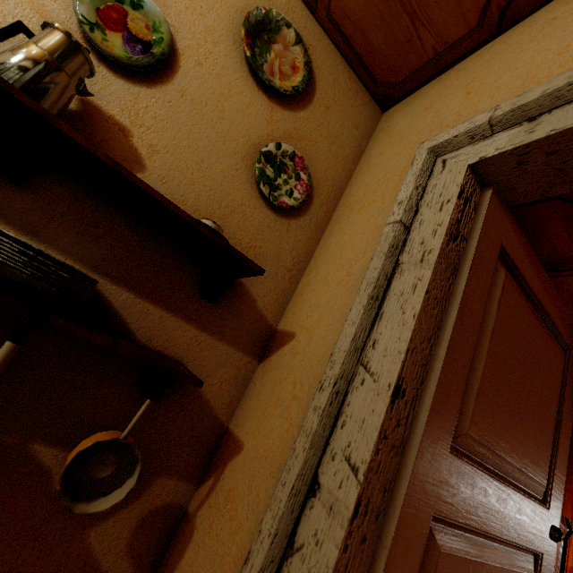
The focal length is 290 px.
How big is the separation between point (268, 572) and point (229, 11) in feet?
6.34

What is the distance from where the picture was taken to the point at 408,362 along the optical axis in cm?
74

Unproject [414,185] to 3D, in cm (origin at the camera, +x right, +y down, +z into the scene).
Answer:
(46, -36, 103)

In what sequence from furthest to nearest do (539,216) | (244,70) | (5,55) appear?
(539,216), (244,70), (5,55)

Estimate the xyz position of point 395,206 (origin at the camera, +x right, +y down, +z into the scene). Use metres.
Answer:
(0.40, -0.29, 1.04)

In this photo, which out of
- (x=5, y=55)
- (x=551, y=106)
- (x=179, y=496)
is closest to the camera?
(x=5, y=55)

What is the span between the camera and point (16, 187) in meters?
0.84

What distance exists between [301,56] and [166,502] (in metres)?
1.98

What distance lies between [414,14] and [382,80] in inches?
12.2

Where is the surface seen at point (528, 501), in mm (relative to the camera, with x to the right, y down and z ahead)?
(868, 771, 1026)

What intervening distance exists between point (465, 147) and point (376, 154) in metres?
0.57

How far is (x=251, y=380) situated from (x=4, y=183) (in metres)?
1.03

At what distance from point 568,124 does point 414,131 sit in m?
0.69

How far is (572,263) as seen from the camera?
209cm

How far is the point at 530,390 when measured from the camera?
1068 mm

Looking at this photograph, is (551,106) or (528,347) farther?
(528,347)

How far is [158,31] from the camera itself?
104 centimetres

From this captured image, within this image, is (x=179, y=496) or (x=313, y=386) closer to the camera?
(x=313, y=386)

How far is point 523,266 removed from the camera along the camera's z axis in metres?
1.07

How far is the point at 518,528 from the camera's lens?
977 mm

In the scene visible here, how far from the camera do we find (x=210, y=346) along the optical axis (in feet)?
3.71

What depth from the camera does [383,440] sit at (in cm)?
68

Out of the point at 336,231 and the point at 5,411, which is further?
the point at 336,231
